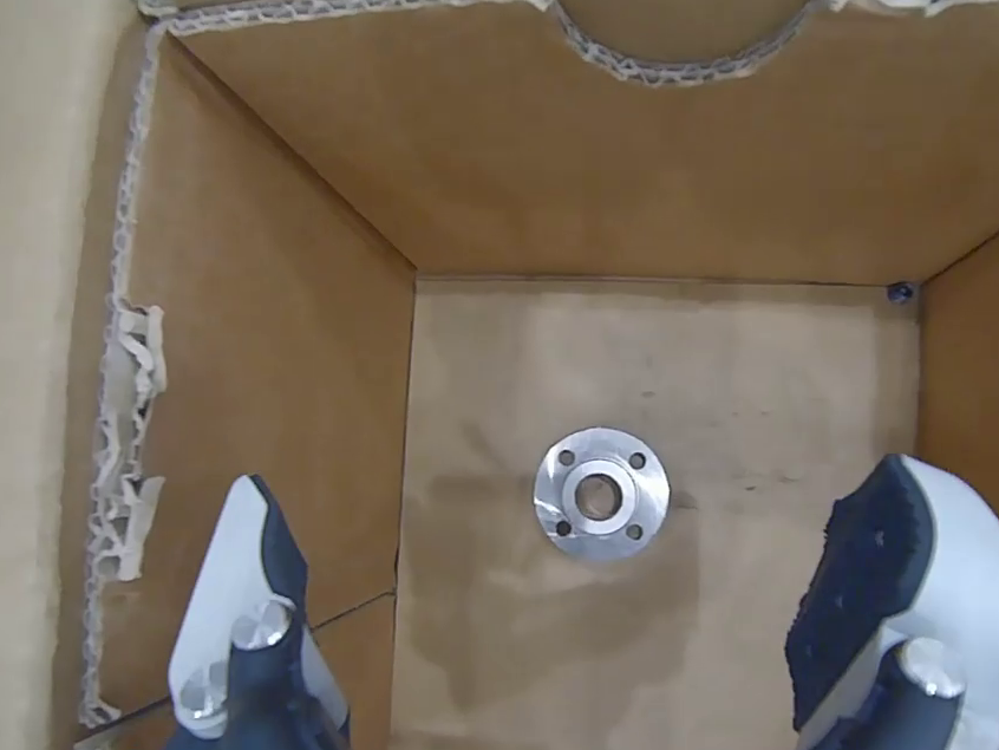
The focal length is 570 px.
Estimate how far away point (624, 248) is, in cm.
21.2
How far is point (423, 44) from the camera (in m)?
0.115
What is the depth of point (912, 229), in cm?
17.6
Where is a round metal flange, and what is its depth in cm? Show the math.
Pixel: (600, 487)
Opposite edges: (534, 494), (668, 494)
Size in pixels = 668 − 534 = 134 px
Real size ≈ 5.7 cm
Distance = focal length × real size ÷ size in pixels = 570 × 5.7 ÷ 134 = 24.2 cm
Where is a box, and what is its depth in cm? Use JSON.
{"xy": [437, 167], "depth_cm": 16.4}
